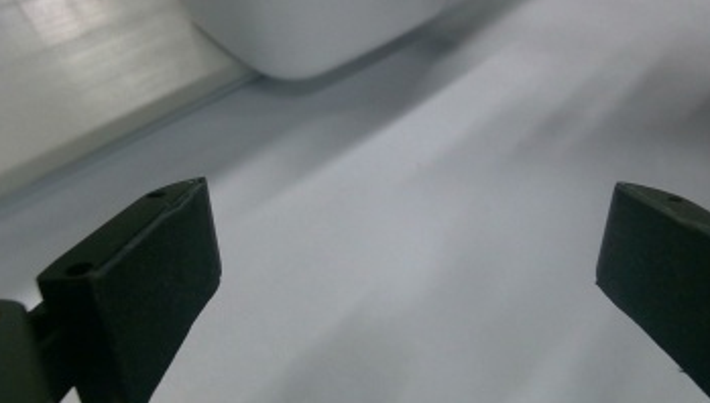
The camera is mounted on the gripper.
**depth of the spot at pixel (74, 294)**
59 mm

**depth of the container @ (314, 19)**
177 mm

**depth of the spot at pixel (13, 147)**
176 mm

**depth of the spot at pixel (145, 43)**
218 mm

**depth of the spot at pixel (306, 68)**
196 mm

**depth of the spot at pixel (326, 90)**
221 mm

